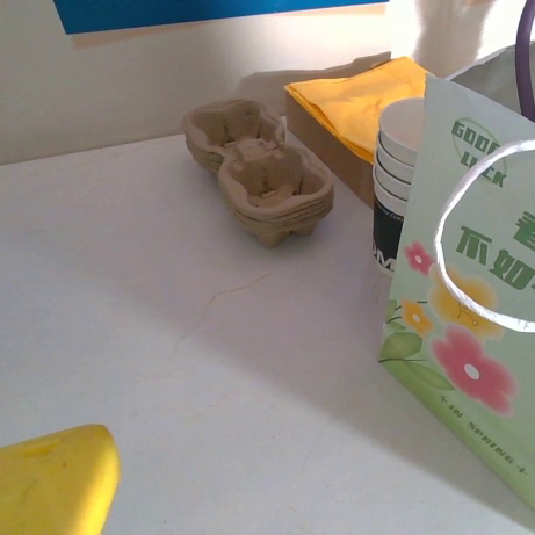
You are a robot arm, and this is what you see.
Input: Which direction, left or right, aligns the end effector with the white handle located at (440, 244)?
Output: From the hand's current position, the white handle located at (440, 244) is to the right.
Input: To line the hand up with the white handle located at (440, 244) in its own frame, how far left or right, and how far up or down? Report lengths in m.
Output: Aligning the claw with the white handle located at (440, 244) in gripper coordinates takes 0.056 meters to the right and 0.023 meters down.
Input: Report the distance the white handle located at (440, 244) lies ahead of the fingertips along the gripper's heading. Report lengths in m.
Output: The approach-axis offset between the TCP and the white handle located at (440, 244) is 0.173 meters.
